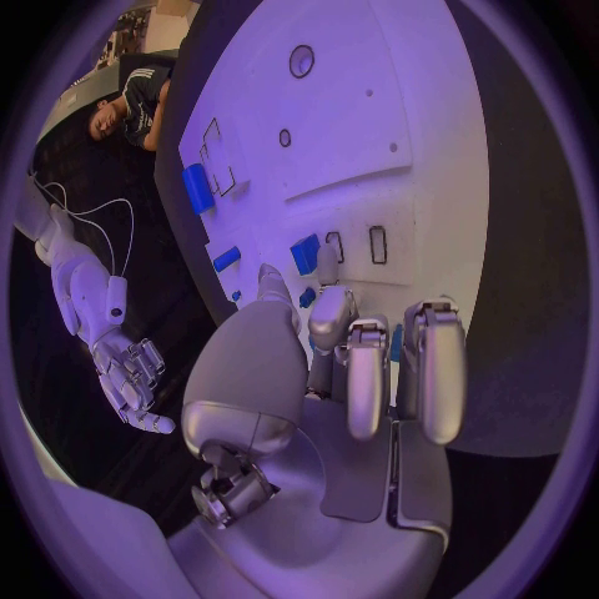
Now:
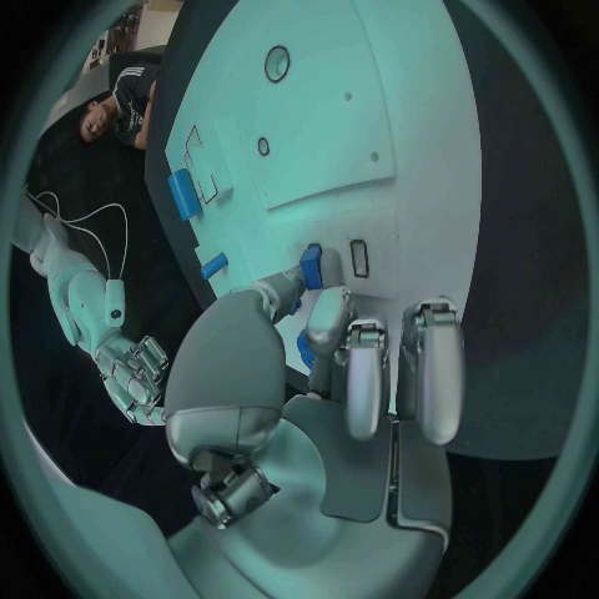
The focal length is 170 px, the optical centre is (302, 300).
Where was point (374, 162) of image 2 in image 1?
[393, 152]
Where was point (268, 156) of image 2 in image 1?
[290, 147]
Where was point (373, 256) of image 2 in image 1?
[391, 242]
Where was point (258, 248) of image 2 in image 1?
[274, 240]
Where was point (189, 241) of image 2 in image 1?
[199, 238]
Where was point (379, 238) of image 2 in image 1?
[397, 225]
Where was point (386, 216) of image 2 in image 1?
[403, 203]
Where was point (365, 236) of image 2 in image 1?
[383, 222]
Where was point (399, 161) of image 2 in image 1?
[415, 152]
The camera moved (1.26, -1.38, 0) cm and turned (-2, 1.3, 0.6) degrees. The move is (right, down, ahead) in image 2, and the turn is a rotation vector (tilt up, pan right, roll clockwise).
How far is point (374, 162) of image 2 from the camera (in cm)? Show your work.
Match in image 1: (393, 152)
Lens distortion: too large to triangulate
Depth by eye ~ 8.0 cm
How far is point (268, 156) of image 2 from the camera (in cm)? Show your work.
Match in image 1: (290, 147)
Lens distortion: too large to triangulate
Depth by eye ~ 11.3 cm
